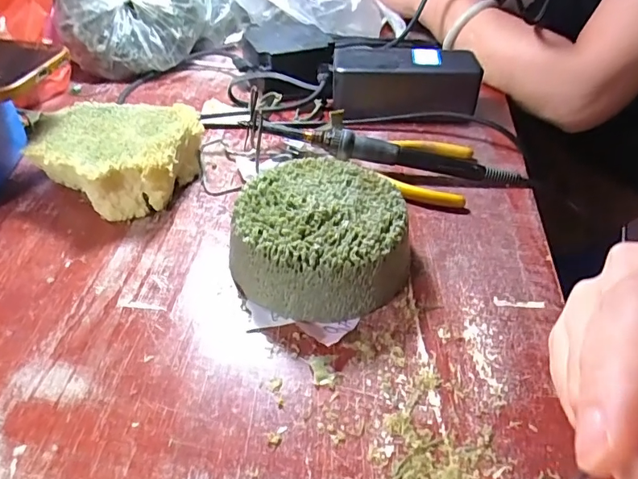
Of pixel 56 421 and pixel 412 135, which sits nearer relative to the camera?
pixel 56 421

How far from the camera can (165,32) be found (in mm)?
483

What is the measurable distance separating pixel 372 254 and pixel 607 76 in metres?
0.320

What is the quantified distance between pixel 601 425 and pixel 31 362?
256mm

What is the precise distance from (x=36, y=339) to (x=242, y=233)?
0.125m

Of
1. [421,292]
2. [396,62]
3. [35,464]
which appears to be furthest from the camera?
[396,62]

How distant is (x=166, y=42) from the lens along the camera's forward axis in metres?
0.486

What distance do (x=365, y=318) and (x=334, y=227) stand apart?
5.5 centimetres

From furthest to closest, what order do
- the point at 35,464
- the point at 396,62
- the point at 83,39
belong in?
the point at 83,39 > the point at 396,62 > the point at 35,464

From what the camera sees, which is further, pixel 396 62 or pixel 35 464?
pixel 396 62

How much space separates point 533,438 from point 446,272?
108mm

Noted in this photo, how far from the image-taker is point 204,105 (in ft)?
1.461

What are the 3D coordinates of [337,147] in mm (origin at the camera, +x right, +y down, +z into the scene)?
(14, -71, 362)

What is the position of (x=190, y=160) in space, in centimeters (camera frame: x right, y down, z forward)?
(-9.7, -6.0, 35.6)

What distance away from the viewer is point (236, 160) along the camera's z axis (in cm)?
38.7

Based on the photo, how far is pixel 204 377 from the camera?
240 mm

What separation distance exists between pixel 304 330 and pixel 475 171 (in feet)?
0.635

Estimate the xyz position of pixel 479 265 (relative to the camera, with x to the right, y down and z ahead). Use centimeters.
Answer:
(10.2, 1.7, 30.0)

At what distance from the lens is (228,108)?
454mm

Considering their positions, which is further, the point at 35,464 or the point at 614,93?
the point at 614,93

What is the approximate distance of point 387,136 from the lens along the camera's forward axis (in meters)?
0.421

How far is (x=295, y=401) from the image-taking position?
23.0cm

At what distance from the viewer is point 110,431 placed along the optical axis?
0.219 meters
